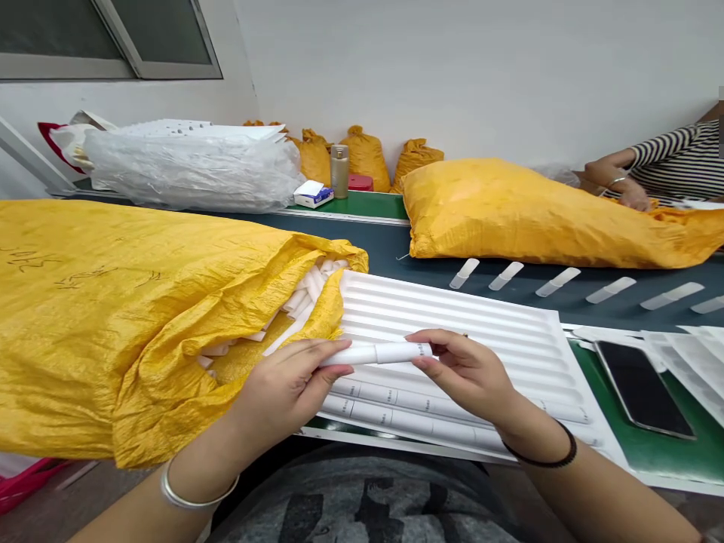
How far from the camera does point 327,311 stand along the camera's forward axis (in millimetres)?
366

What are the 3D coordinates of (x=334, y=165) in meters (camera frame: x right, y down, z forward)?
(-0.090, -0.461, 0.781)

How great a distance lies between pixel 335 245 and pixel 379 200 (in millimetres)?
621

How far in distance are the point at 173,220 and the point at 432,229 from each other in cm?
58.1

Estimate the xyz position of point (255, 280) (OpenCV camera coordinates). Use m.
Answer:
(-0.192, 0.021, 0.422)

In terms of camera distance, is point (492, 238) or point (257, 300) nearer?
point (257, 300)

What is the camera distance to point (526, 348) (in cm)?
42.2

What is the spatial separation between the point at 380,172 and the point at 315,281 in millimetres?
2033

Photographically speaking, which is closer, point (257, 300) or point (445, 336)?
point (445, 336)

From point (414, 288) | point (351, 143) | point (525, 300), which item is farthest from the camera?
point (351, 143)

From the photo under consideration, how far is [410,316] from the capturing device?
1.490 feet

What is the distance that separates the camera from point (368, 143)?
193.7 cm

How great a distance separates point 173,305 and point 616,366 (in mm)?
735

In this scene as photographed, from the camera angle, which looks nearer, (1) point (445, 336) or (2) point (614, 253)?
(1) point (445, 336)

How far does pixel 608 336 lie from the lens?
0.453 meters

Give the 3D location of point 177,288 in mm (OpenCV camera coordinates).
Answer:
(-290, 36, 364)

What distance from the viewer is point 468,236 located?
21.67 inches

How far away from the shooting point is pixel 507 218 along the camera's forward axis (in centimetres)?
53.2

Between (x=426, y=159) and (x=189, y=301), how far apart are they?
2.167 metres

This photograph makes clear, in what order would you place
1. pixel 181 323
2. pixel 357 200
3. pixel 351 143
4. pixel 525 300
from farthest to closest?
1. pixel 351 143
2. pixel 357 200
3. pixel 525 300
4. pixel 181 323

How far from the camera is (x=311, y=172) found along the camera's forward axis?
71.88 inches

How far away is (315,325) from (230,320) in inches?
5.83

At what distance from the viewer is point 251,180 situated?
2.080ft
